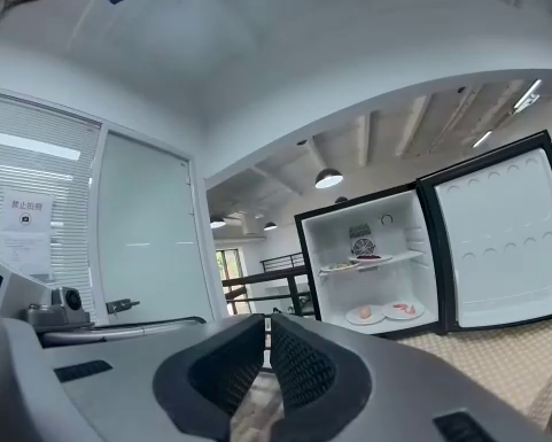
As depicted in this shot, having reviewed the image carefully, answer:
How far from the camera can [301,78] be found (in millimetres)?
1564

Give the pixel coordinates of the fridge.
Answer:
[372, 269]

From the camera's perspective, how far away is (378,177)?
4837 millimetres

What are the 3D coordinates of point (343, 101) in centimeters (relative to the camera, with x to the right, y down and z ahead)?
(60.4, -106.2, 134.3)

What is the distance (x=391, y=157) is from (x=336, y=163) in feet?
5.806

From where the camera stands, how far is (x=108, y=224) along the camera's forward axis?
920 millimetres

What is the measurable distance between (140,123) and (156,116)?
25.9 centimetres

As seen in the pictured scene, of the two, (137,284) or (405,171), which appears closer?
(137,284)

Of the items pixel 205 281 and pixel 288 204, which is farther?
pixel 288 204

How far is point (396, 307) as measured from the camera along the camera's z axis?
0.533m

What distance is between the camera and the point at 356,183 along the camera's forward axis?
5.119 m

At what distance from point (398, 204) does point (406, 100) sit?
4.944ft

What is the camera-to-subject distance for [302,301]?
1.435 meters

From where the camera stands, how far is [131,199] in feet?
3.700

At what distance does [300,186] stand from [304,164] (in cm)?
96.8

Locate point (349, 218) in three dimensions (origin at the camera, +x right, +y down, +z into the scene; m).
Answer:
(0.317, -0.012, 0.725)

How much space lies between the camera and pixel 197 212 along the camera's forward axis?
5.583 feet

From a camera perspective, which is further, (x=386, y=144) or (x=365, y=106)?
(x=386, y=144)
